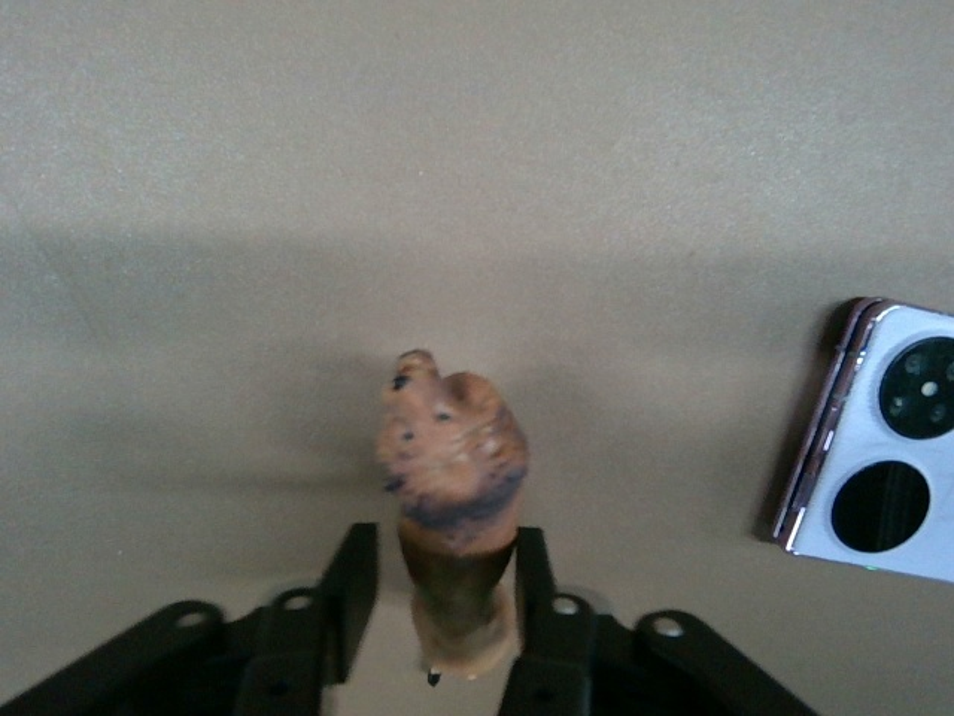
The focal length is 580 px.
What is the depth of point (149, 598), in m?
0.192
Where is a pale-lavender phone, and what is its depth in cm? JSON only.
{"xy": [890, 463], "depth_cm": 17.6}
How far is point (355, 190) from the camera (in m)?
0.167
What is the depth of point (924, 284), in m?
0.181
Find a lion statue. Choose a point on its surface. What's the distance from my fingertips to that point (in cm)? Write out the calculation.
Where the fingertips would meet: pixel (445, 583), depth ≈ 16.4 cm
Lion statue: pixel (450, 463), depth ≈ 11.4 cm
Ahead = object depth − fingertip depth = 11.4 − 16.4 = -5.0 cm
Right of the fingertips ≈ 0.4 cm
Down from the fingertips ≈ -4.3 cm
Total distance = √(ahead² + right² + down²) = √((-5.0)² + 0.4² + (-4.3)²) = 6.6 cm
